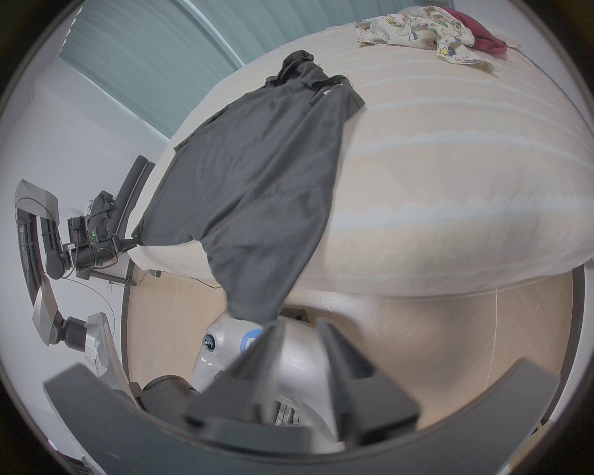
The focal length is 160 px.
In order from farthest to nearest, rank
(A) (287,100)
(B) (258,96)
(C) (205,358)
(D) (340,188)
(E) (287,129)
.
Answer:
(C) (205,358), (B) (258,96), (A) (287,100), (E) (287,129), (D) (340,188)

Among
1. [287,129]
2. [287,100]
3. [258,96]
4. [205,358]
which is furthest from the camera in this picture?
[205,358]

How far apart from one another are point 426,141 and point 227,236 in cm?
23.5

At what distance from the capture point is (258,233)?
0.521 feet

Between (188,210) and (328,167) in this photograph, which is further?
(188,210)

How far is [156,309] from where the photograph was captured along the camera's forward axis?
1.050 meters

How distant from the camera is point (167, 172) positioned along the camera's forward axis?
417mm

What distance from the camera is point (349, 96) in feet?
0.510

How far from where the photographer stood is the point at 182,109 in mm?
1367

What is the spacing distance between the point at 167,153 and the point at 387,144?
97.3 cm

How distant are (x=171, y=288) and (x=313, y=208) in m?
1.354

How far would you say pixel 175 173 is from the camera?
366mm

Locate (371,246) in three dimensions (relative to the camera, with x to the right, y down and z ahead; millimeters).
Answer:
(58, 7, 116)

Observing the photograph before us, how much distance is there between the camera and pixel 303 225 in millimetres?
138

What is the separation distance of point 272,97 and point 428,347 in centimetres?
79.7

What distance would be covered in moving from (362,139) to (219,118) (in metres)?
0.441

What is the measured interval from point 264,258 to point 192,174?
288 mm

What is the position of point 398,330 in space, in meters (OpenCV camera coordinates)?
(0.332, 0.303, 0.424)

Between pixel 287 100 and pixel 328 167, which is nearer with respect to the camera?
pixel 328 167

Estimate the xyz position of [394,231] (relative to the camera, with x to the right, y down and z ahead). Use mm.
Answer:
(73, -4, 108)

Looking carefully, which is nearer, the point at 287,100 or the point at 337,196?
the point at 337,196

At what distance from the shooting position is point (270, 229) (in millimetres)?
153

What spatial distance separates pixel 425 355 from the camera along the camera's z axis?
349 mm
